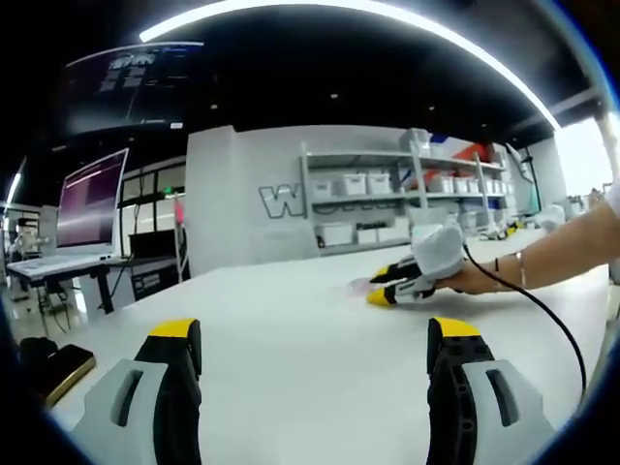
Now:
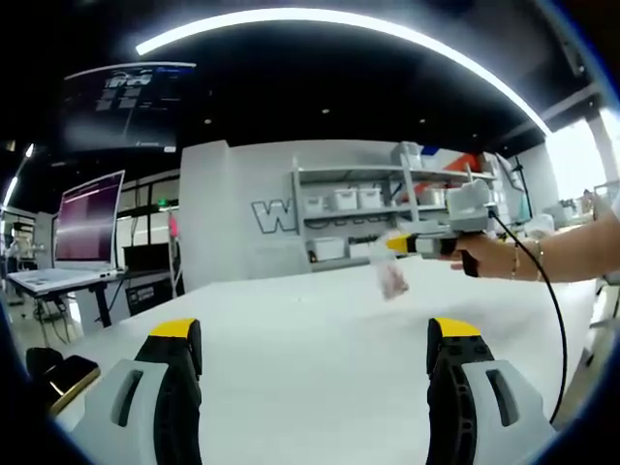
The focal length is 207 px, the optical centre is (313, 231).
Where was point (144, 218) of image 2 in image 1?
[150, 206]
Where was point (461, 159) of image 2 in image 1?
[470, 148]
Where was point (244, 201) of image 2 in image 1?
[251, 187]
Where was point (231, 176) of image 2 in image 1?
[237, 161]
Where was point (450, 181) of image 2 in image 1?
[459, 170]
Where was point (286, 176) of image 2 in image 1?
[294, 161]
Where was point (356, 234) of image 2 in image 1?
[364, 220]
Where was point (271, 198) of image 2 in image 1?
[279, 183]
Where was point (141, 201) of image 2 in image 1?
[147, 189]
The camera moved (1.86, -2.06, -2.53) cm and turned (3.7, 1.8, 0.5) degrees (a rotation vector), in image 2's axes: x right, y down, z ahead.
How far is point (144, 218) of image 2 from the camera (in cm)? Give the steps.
Same point in image 1: (150, 206)
Lens distortion: too large to triangulate
Estimated depth ≈ 287.1 cm
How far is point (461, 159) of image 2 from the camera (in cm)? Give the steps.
Same point in image 1: (470, 148)
Lens distortion: too large to triangulate
Estimated depth ≈ 366.0 cm
